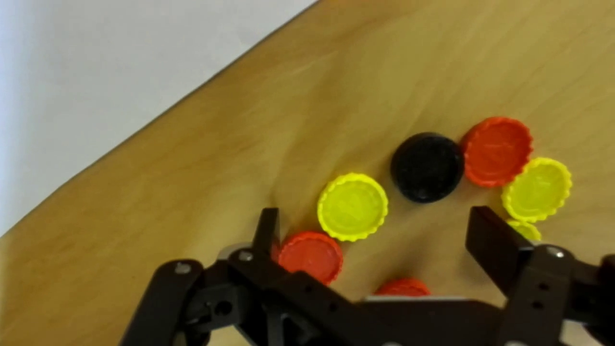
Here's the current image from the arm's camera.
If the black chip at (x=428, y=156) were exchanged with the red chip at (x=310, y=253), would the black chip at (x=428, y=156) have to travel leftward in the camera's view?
yes

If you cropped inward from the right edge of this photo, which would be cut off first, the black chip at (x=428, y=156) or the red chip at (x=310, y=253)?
the black chip

